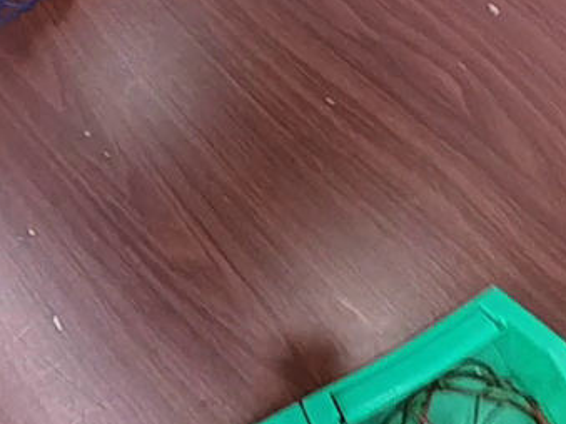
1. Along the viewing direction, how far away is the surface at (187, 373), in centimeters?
Maybe 32.1 centimeters.
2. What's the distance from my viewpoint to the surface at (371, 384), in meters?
0.275 meters from the camera.
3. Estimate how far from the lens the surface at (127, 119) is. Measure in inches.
14.3 inches from the camera.
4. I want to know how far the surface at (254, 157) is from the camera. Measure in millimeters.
348 millimeters, roughly.
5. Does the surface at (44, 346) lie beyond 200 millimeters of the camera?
yes
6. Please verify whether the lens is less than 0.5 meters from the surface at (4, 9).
yes
